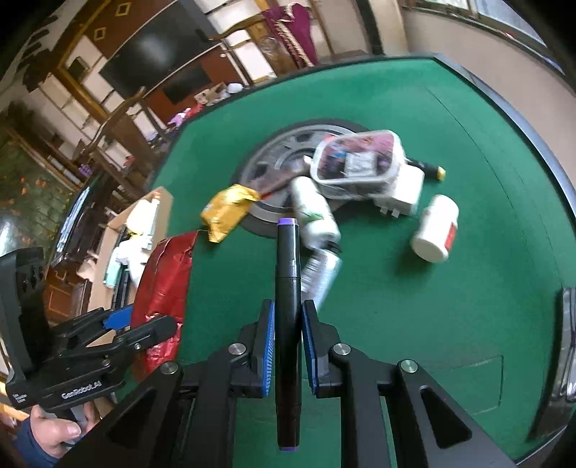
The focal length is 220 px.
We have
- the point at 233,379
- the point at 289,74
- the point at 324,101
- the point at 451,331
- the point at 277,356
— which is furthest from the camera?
the point at 289,74

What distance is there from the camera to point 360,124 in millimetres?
284

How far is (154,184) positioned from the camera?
0.479 meters

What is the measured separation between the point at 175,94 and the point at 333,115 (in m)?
2.363

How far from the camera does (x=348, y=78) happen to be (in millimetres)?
374

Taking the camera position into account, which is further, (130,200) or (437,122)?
(130,200)

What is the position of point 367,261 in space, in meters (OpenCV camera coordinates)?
(0.076, 0.012, 0.196)

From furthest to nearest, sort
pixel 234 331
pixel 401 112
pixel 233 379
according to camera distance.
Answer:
1. pixel 401 112
2. pixel 234 331
3. pixel 233 379

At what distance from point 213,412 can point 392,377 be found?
62 millimetres

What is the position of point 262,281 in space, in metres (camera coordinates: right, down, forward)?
(-0.024, 0.034, 0.231)

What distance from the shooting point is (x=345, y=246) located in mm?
211

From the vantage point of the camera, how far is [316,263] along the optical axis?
0.192m

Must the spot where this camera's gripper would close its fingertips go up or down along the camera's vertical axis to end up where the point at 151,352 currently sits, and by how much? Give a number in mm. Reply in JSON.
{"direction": "down", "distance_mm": 42}

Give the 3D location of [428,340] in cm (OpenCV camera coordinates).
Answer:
(11.9, 7.5, 14.3)

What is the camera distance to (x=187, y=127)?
23.55 inches

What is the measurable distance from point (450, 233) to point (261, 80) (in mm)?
2247

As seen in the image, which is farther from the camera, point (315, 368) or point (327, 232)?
point (327, 232)

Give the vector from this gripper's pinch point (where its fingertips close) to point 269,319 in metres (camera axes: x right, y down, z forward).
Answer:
(-0.008, -0.004, -0.032)

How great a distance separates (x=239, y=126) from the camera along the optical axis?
0.427 meters

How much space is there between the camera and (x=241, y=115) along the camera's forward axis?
455 millimetres

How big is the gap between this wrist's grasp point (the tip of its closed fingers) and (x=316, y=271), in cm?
6.8

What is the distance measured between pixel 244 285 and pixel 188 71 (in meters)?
2.392

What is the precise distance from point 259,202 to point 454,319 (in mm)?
259

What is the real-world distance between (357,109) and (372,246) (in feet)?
0.852

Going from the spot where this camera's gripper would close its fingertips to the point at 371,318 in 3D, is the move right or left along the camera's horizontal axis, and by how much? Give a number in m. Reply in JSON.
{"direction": "right", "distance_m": 0.073}

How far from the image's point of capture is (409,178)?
18.4 cm

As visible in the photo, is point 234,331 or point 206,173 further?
point 206,173
